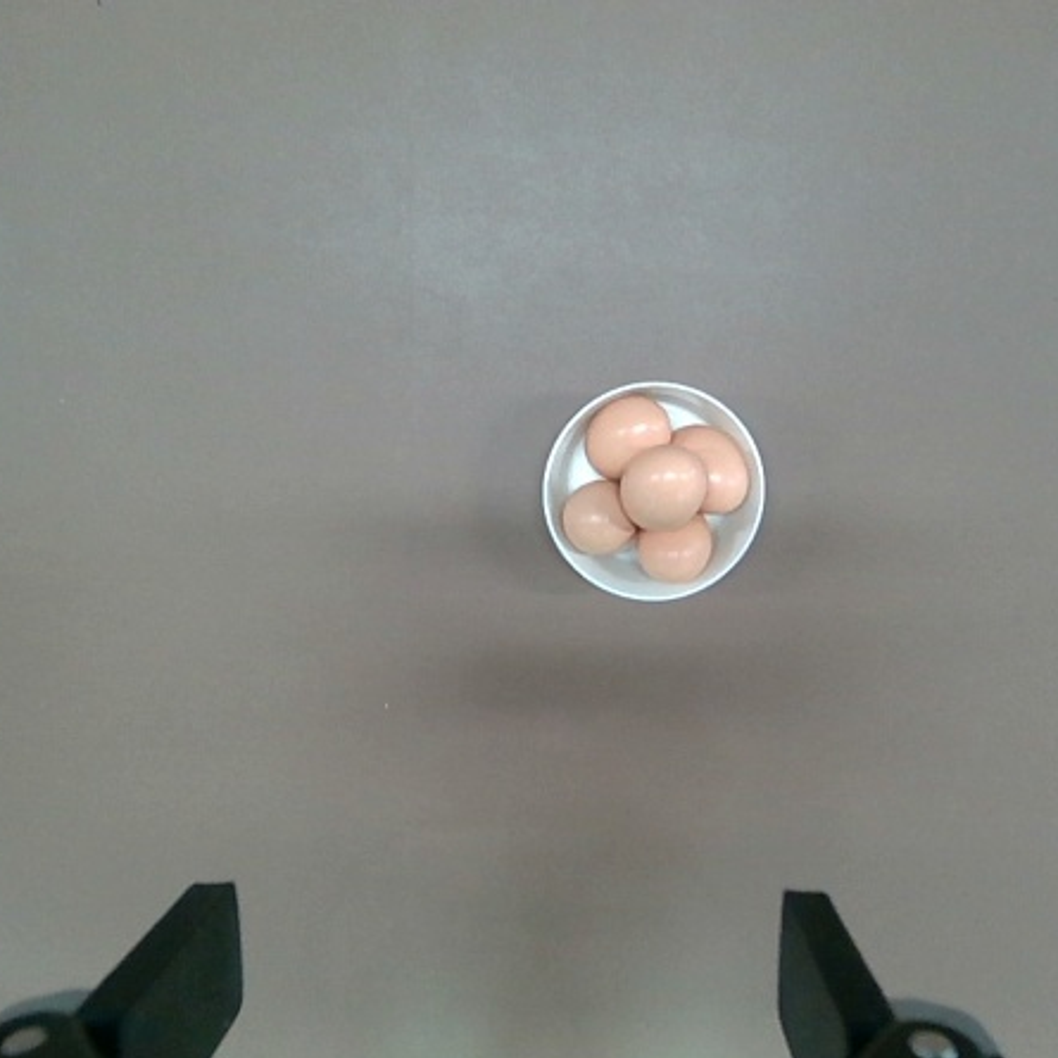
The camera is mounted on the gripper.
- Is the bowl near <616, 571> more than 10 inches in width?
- no
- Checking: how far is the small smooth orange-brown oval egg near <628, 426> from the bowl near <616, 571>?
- Roughly 3.2 inches.
